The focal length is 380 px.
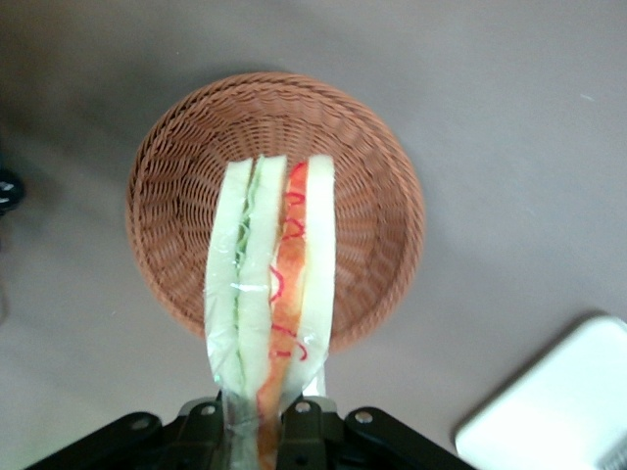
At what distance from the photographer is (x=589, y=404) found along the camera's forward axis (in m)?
0.481

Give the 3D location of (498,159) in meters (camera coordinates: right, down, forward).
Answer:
(0.189, -0.084, 0.394)

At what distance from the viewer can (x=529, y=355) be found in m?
0.469

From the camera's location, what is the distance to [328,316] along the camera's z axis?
13.4cm

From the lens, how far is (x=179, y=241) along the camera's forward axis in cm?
42.4

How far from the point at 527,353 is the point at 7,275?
0.651 meters

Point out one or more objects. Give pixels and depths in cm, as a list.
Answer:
- sandwich (269, 284): 13.4 cm
- tray (558, 406): 48.4 cm
- empty basket (176, 186): 40.3 cm

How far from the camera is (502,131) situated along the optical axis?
1.263 feet

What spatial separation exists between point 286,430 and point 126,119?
1.291 feet

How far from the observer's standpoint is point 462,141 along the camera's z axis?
39.0 cm

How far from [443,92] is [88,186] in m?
0.395

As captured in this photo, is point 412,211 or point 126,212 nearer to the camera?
point 412,211

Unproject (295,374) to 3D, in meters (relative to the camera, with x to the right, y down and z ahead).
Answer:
(-0.007, 0.045, 0.128)

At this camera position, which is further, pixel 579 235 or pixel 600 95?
pixel 579 235

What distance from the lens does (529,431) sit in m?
0.499

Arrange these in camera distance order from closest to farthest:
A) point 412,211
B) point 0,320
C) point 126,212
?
point 412,211 → point 126,212 → point 0,320

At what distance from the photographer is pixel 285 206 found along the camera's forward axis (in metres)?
0.146
